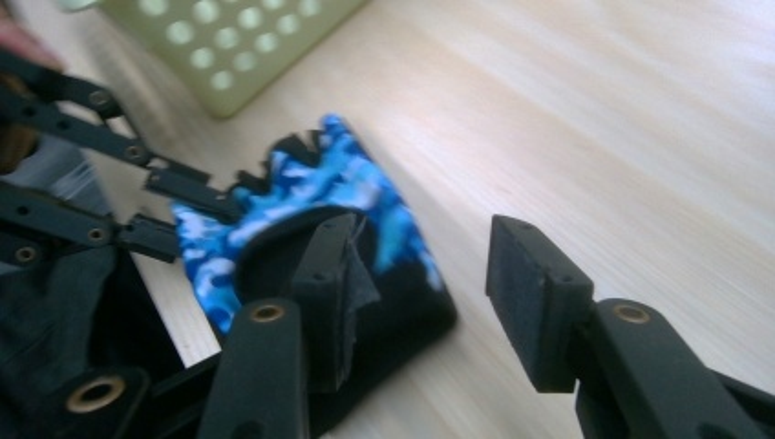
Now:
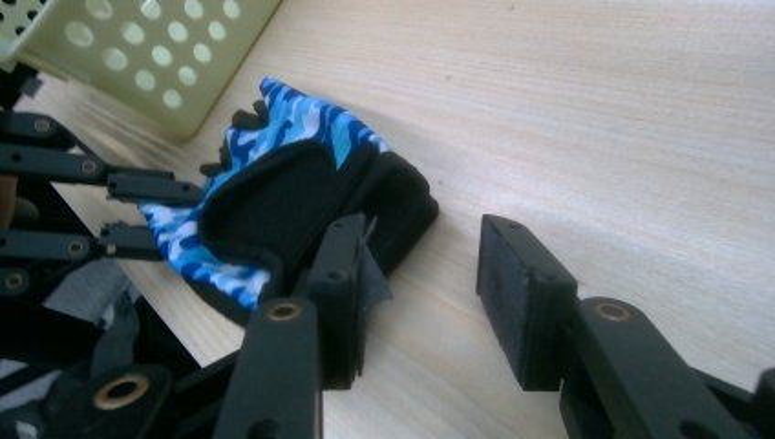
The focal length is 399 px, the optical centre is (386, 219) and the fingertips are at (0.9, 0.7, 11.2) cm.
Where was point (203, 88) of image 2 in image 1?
[255, 76]
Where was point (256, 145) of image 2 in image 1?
[302, 183]
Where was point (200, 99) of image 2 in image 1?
[247, 86]
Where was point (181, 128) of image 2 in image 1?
[219, 108]
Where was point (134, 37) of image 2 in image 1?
[205, 15]
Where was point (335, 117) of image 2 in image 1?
[388, 203]
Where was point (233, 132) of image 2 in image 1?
[281, 158]
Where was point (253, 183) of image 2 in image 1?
[291, 236]
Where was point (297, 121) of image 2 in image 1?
[350, 182]
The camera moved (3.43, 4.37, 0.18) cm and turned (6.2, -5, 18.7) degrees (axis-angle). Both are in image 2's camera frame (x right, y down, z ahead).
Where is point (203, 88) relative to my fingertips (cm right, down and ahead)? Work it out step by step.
Same point in image 1: (255, 76)
Lens distortion: small
With the camera's turn undone = (255, 76) rotated by (-6.2, 5, -18.7) degrees = (265, 166)
Shift in y = 166 - 88 = 78 px
Pixels from centre = 166 - 219 = -53 px
Depth = (focal length * move down - pixels from centre * move ahead) / shift = (399 * 4.37 - (-53) * 0.18) / 78 = (1743.63 - (-9.54)) / 78 = 1753.17 / 78 = 22.5 cm
Right of the camera = (x - centre x) * depth / focal length = (203 - 386) * 22.5 / 399 = -10.3 cm
Down from the camera = (y - centre y) * depth / focal length = (88 - 219) * 22.5 / 399 = -7.4 cm
Offset = (right, down, depth) - fingertips = (-10.3, -7.4, 22.5) - (0.9, 0.7, 11.2) = (-11.2, -8.1, 11.3) cm
Would closing now pinch that exact spot? no
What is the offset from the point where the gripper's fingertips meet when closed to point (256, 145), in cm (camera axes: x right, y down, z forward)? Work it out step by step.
Same point in image 1: (302, 183)
Lens distortion: small
With the camera's turn undone = (302, 183) rotated by (-6.2, 5, -18.7) degrees = (337, 249)
Shift in y = 249 - 145 = 104 px
Pixels from centre = 249 - 219 = 30 px
Depth = (focal length * move down - pixels from centre * move ahead) / shift = (399 * 4.37 - 30 * 0.18) / 104 = (1743.63 - 5.4) / 104 = 1738.23 / 104 = 16.7 cm
Right of the camera = (x - centre x) * depth / focal length = (256 - 386) * 16.7 / 399 = -5.4 cm
Down from the camera = (y - centre y) * depth / focal length = (145 - 219) * 16.7 / 399 = -3.1 cm
Offset = (right, down, depth) - fingertips = (-5.4, -3.1, 16.7) - (0.9, 0.7, 11.2) = (-6.3, -3.8, 5.5) cm
Would closing now pinch that exact spot? no
